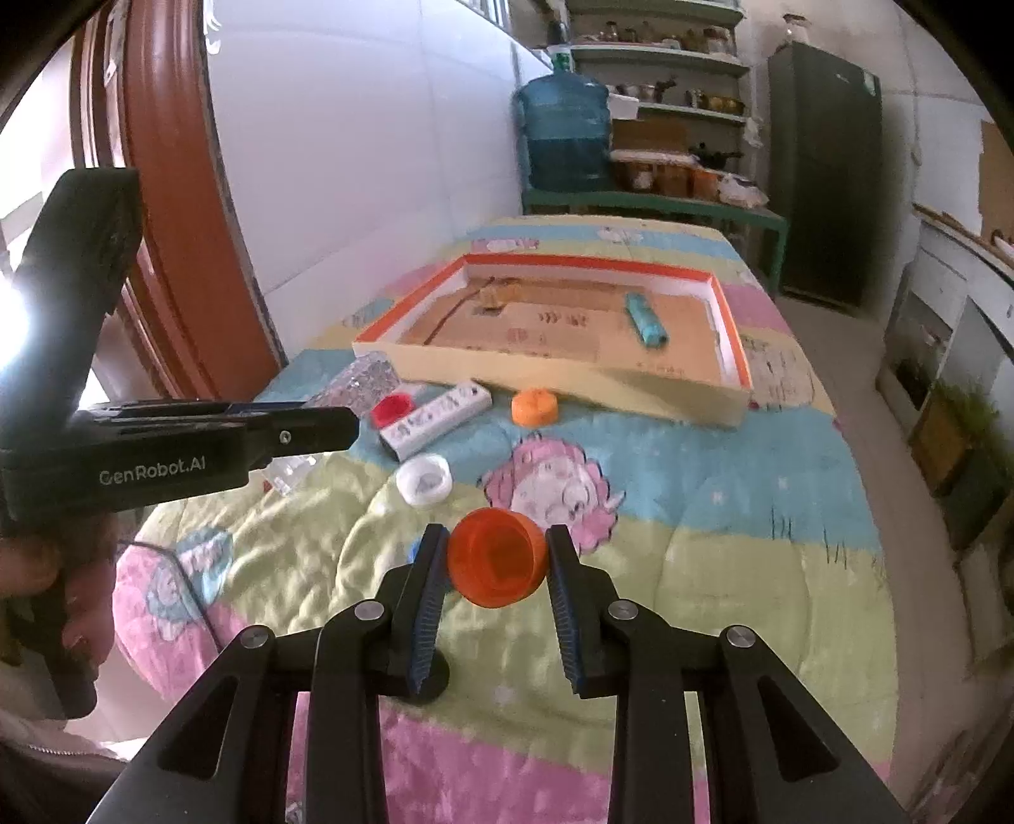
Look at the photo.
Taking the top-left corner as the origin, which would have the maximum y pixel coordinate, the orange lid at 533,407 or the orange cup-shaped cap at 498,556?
the orange cup-shaped cap
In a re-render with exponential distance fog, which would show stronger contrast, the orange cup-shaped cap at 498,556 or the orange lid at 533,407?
the orange cup-shaped cap
